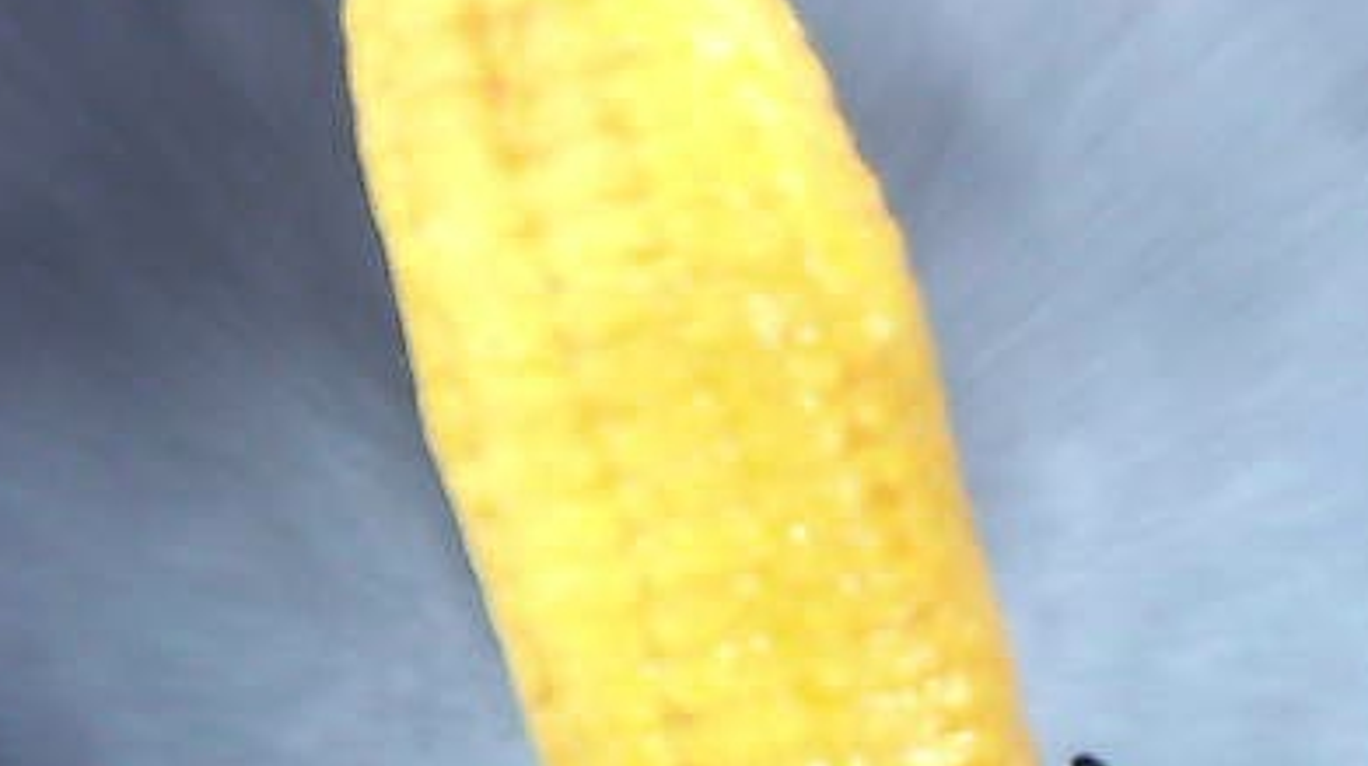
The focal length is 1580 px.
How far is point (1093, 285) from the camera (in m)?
0.20
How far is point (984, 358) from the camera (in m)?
0.20
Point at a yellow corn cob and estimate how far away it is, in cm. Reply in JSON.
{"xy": [659, 313], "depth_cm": 11.6}
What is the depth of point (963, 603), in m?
0.12
